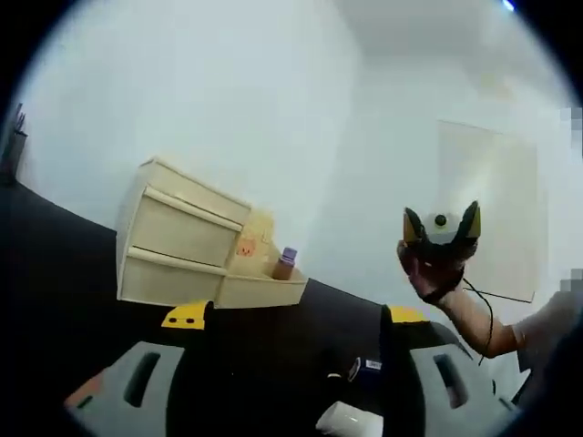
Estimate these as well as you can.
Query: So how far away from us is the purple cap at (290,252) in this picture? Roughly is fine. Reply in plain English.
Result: From the lens, the purple cap at (290,252) is about 15in away.
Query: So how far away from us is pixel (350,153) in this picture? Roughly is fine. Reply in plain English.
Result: From the lens, pixel (350,153) is about 36in away.
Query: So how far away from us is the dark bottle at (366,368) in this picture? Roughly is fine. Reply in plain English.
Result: From the lens, the dark bottle at (366,368) is about 5in away.
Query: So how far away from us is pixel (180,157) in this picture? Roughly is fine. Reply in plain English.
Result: From the lens, pixel (180,157) is about 15in away.
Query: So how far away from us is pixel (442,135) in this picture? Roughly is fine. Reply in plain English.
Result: From the lens, pixel (442,135) is about 26in away.
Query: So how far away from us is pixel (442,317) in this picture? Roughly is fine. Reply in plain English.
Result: From the lens, pixel (442,317) is about 18in away.
